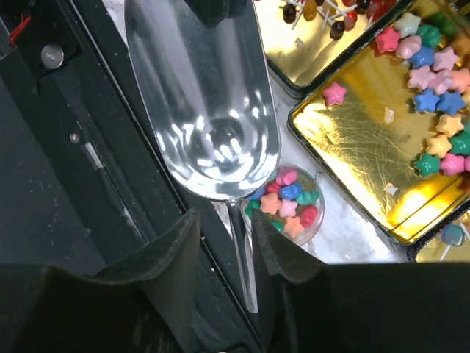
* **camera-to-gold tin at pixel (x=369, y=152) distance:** 12 inches
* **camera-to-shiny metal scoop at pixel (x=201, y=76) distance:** 5 inches
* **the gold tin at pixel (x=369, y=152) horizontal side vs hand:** Right
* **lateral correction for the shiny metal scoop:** Left
